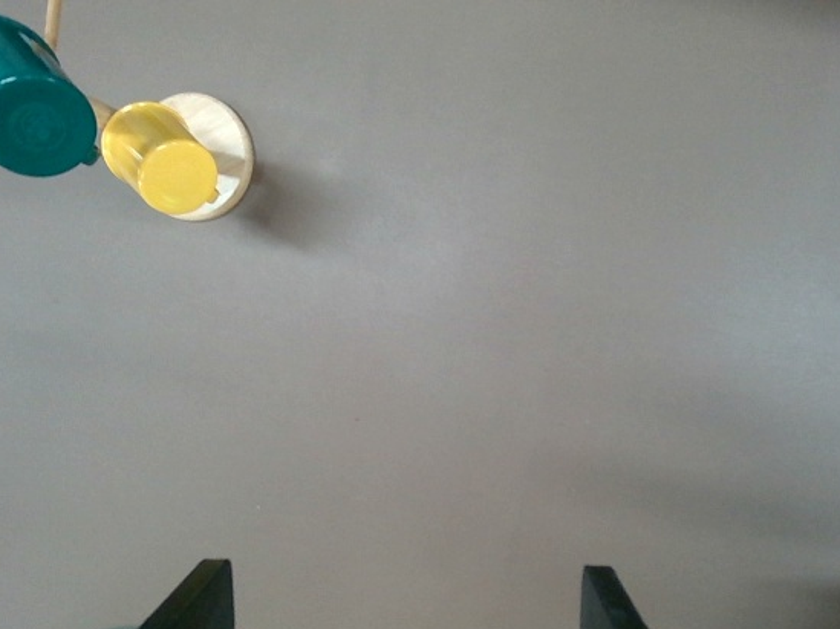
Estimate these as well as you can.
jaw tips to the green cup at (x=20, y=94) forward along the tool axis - 19.3 centimetres.
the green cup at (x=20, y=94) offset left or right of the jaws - 23.5 centimetres to the left.
